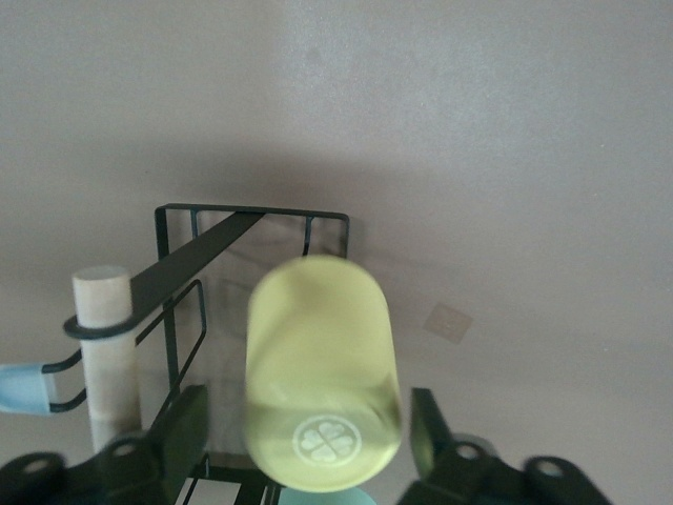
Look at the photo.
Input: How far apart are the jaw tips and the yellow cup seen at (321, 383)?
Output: 2.2 cm.
